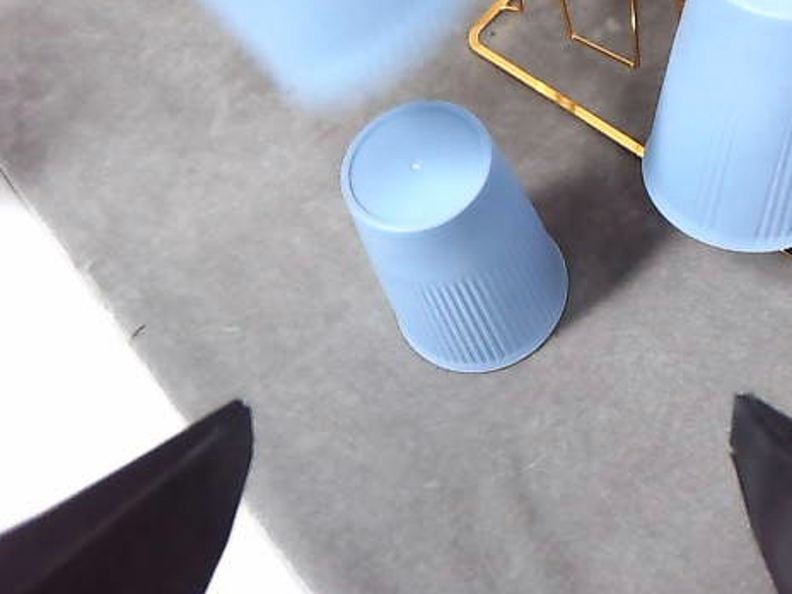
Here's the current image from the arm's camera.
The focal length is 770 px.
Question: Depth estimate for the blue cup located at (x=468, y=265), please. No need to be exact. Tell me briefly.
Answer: I'd estimate 279 millimeters.

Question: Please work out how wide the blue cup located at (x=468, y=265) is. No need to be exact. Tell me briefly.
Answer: Somewhere near 63 millimeters.

